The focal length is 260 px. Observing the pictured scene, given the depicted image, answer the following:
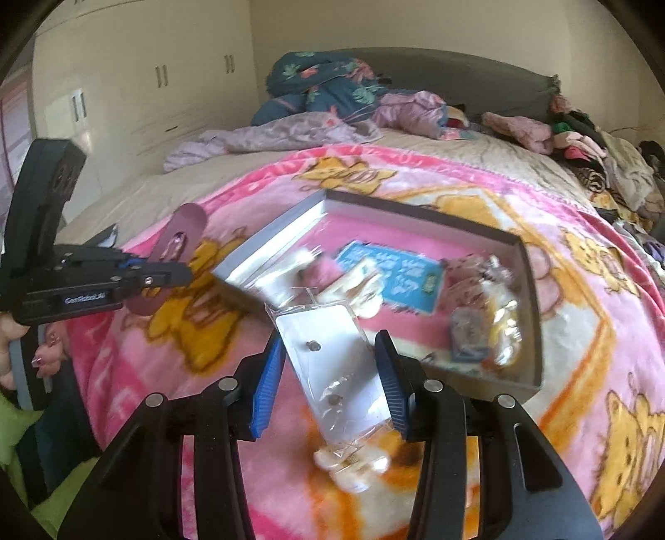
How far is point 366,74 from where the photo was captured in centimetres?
111.9

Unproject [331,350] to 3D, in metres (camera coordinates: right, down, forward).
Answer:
(0.001, 0.035, 0.111)

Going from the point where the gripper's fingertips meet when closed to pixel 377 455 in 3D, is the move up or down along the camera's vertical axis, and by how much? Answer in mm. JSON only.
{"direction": "down", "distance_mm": 75}

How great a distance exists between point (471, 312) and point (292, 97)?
1.349m

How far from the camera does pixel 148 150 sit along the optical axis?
1559 mm

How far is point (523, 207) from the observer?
42.1cm

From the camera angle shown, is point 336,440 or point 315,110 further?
point 315,110

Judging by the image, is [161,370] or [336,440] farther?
[161,370]

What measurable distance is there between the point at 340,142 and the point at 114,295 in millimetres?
865

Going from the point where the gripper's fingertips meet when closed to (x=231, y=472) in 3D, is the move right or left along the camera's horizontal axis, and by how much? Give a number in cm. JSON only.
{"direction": "left", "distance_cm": 2.3}

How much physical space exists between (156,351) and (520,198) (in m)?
0.710

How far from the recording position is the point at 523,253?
0.251 metres

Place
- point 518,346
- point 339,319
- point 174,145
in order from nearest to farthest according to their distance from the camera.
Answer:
1. point 339,319
2. point 518,346
3. point 174,145

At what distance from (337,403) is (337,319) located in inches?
1.59

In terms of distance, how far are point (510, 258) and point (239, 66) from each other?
2.972m

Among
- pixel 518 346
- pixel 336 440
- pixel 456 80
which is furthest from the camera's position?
pixel 456 80

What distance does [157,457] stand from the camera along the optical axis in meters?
0.040

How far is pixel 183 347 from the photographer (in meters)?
0.215

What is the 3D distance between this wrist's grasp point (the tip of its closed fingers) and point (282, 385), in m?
0.088

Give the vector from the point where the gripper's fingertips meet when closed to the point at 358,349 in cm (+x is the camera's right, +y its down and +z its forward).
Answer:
(1.2, -0.1, -1.5)

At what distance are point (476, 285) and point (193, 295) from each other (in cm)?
30.2

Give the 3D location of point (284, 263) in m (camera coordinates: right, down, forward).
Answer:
(-0.048, -0.010, 0.265)

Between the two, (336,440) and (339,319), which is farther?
(339,319)

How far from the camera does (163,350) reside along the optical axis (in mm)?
211

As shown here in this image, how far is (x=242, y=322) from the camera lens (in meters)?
0.235

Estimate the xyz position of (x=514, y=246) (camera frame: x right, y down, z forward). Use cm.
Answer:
(24.7, -3.7, 27.7)

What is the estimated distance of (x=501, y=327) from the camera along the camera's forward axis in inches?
6.68
